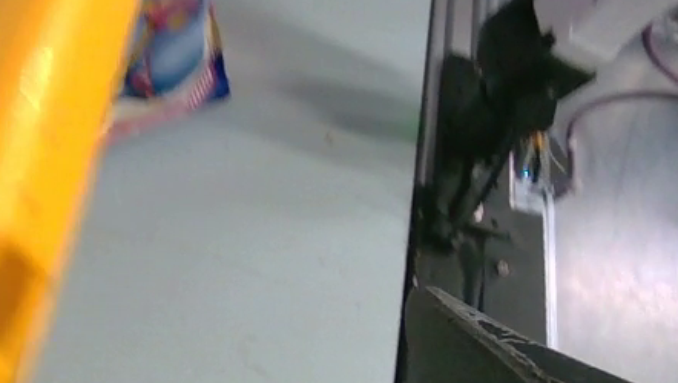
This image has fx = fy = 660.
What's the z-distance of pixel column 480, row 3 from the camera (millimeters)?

768

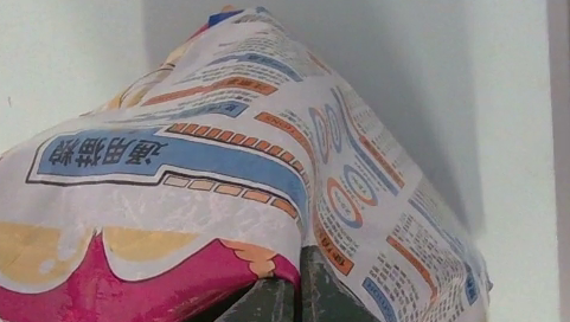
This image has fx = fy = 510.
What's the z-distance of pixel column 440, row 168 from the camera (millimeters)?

438

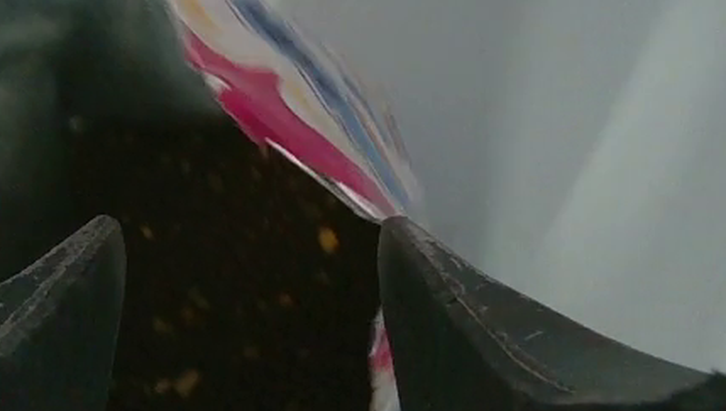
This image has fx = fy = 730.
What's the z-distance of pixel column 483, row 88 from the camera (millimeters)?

518

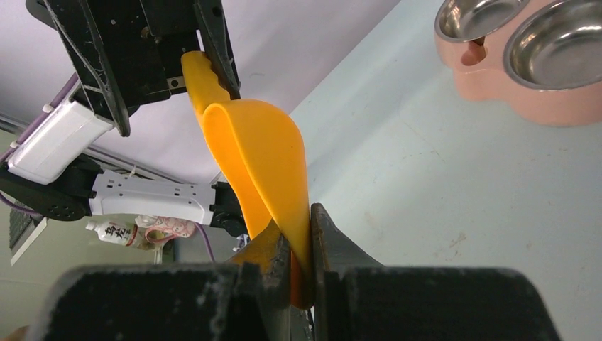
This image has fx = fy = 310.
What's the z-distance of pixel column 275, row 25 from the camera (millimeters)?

682

